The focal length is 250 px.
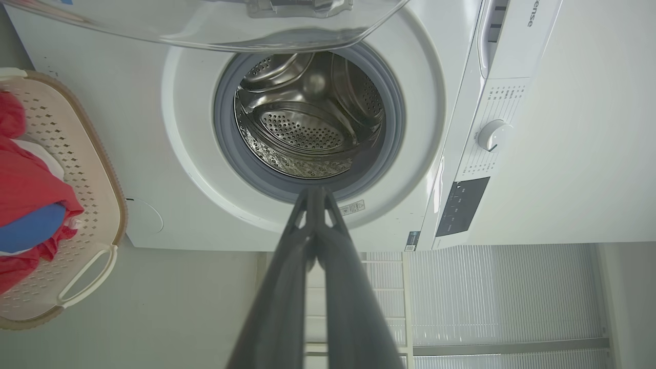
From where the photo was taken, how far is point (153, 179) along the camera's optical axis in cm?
49.5

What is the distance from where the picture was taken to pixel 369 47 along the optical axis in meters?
0.379

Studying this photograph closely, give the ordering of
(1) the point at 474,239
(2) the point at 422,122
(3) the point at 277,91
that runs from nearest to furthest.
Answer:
(2) the point at 422,122 < (1) the point at 474,239 < (3) the point at 277,91

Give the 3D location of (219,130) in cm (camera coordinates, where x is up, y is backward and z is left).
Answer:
(8.1, -45.2, 19.2)

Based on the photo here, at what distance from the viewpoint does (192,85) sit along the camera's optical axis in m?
0.414

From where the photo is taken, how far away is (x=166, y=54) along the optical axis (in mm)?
371

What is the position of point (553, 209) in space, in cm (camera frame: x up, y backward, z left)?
(-8.2, -58.1, -54.3)

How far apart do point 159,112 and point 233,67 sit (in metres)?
0.152

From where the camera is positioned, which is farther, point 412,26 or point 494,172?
point 494,172

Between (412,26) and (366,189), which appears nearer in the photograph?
(412,26)

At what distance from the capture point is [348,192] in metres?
0.525

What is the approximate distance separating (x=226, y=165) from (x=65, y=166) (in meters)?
0.254

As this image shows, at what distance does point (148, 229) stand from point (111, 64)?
364 millimetres

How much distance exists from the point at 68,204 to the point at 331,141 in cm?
63.8

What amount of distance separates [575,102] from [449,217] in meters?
0.311

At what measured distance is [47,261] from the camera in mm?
376

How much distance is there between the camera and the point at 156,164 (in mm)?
476

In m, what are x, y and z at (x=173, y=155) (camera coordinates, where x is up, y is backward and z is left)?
(0.038, -0.464, 0.283)

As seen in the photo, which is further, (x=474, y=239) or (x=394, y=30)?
(x=474, y=239)

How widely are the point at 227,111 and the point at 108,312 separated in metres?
0.567

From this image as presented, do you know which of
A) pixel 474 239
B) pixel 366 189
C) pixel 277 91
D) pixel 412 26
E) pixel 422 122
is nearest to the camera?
pixel 412 26

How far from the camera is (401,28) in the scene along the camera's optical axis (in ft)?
1.191

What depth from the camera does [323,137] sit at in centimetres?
83.5
